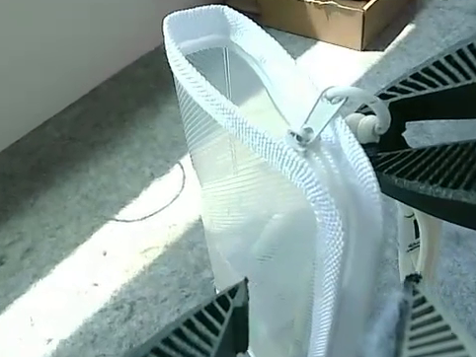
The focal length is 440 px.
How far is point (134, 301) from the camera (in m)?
0.350
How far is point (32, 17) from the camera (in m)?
0.458
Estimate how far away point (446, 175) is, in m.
0.135
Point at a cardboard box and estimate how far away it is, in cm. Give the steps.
Position in the image: (308, 12)
Edge pixels: (259, 18), (394, 18)
Size in the image = 394 − 259 = 135 px
Real size ≈ 16.3 cm
Depth = focal length × real size ÷ size in the image = 440 × 16.3 ÷ 135 = 53.1 cm
